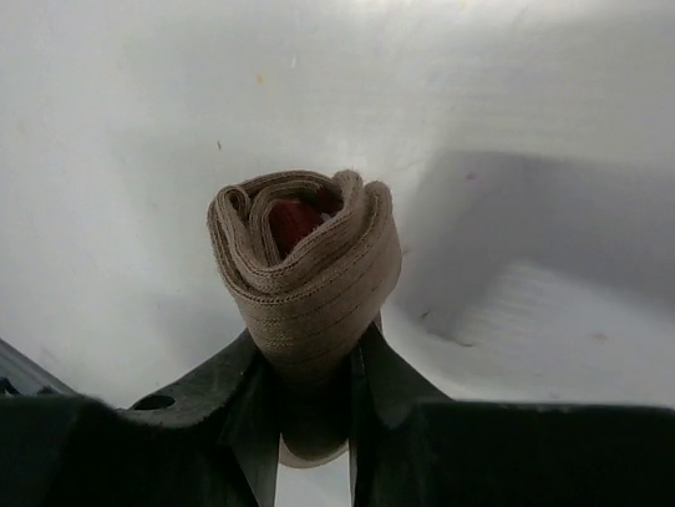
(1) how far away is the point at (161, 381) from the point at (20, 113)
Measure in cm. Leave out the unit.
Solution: 20.9
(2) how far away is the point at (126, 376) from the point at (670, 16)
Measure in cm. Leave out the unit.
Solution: 40.9
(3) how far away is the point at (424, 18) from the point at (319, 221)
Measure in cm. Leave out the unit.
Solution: 7.7
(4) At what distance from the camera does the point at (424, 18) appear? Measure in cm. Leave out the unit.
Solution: 14.6
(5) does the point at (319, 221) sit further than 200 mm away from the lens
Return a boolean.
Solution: false
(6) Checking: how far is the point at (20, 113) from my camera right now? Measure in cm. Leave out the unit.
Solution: 32.5
